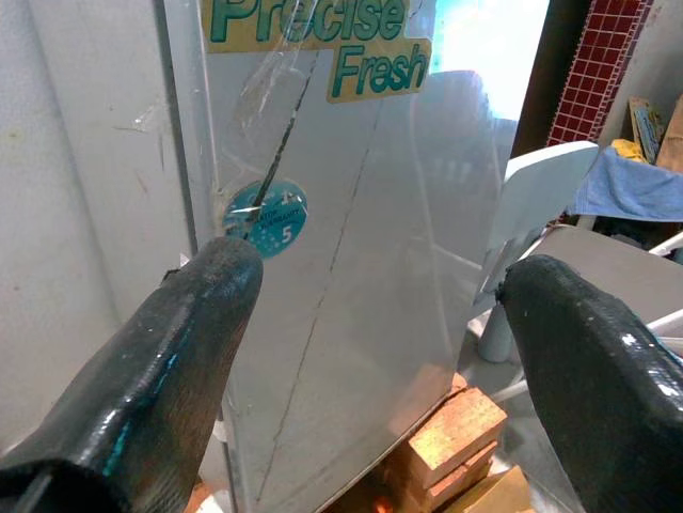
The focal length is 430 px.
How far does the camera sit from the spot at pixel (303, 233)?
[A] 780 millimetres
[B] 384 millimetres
[B] 384 millimetres
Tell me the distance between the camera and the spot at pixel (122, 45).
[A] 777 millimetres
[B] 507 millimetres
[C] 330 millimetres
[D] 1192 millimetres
[C] 330 millimetres
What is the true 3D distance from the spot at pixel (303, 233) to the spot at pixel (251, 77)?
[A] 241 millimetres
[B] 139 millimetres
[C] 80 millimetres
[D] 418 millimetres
[B] 139 millimetres
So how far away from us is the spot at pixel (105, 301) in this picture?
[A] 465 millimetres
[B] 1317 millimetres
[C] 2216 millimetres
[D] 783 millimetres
[D] 783 millimetres
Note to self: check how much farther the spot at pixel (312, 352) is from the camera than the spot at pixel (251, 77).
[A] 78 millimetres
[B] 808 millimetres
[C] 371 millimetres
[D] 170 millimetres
[D] 170 millimetres
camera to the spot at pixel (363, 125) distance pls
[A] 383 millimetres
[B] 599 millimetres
[A] 383 millimetres
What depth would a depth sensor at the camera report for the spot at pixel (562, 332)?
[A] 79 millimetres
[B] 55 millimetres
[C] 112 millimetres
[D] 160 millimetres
[A] 79 millimetres
